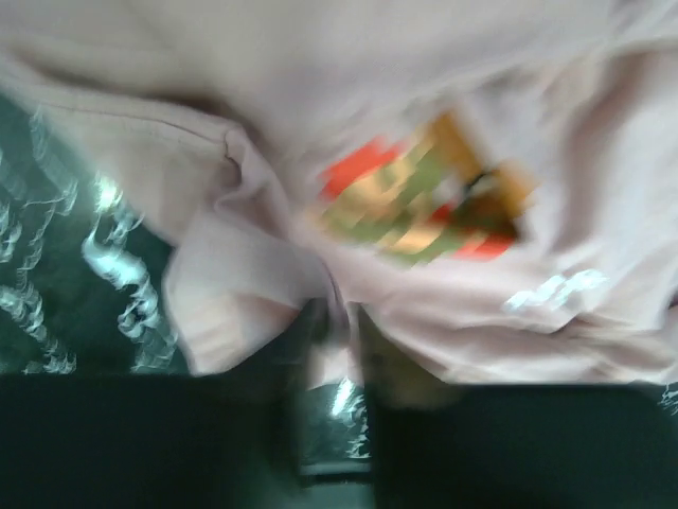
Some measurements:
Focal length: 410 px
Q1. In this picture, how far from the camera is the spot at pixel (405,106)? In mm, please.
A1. Around 153 mm.

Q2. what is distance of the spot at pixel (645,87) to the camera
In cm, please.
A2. Around 18.7 cm.

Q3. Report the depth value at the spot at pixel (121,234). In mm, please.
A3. Around 198 mm.

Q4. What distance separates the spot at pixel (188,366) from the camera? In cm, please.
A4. Around 25.4 cm.

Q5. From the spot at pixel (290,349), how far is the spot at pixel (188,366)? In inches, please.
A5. Around 7.2 in.

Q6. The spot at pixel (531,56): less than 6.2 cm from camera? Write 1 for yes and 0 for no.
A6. 0

